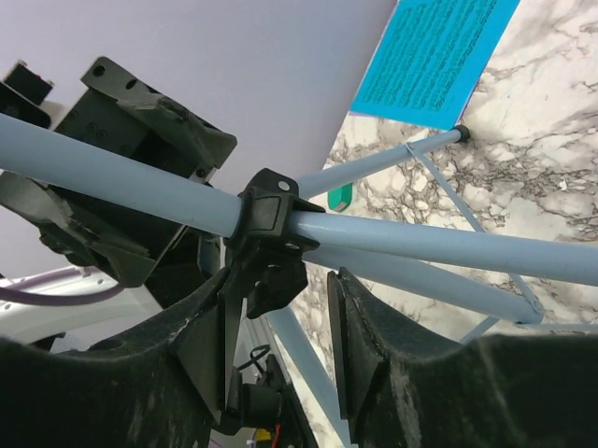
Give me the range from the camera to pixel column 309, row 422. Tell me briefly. That's 503 mm.
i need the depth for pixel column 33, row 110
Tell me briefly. Pixel column 33, row 110 sits about 230 mm away.
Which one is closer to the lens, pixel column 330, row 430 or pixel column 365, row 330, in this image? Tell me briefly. Pixel column 365, row 330 is nearer.
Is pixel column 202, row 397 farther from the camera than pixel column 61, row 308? no
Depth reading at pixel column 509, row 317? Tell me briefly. 230 mm or so.
